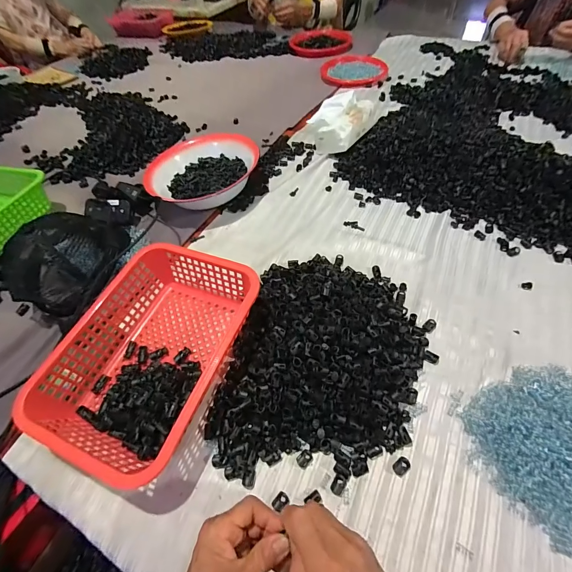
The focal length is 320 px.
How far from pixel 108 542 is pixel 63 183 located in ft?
2.539

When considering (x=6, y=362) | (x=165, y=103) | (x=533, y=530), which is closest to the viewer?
(x=533, y=530)

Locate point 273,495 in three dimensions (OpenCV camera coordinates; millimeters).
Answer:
(-15, 248, 373)

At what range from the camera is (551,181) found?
0.576 meters

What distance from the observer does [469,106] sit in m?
0.834

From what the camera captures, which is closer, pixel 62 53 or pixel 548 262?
pixel 548 262

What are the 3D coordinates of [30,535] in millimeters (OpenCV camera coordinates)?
(-461, 450, 569)

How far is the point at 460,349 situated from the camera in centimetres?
46.1

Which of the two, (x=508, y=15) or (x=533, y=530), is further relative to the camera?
(x=508, y=15)

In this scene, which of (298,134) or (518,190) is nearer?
(518,190)

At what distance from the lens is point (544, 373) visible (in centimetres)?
42.9

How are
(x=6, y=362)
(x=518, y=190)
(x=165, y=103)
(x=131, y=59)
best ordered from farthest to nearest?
(x=131, y=59) → (x=165, y=103) → (x=518, y=190) → (x=6, y=362)

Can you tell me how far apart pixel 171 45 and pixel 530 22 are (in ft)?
4.587

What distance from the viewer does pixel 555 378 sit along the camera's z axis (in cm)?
42.5

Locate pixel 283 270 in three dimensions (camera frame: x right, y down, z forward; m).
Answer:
(-0.005, -0.027, 0.555)

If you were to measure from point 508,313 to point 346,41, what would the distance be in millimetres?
1197

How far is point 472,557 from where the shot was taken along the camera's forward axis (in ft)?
1.080

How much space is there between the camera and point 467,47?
3.678 ft

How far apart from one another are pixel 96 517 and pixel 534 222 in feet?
2.632

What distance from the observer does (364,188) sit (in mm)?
696

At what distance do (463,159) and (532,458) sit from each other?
540 millimetres

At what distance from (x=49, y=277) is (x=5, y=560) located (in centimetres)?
49.2

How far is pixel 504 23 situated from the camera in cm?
105.9
